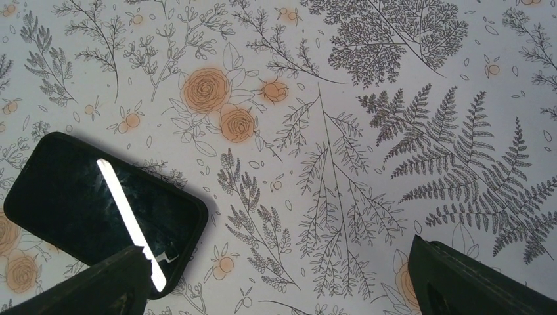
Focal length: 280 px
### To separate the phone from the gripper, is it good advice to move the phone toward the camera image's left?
yes

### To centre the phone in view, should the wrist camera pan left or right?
left

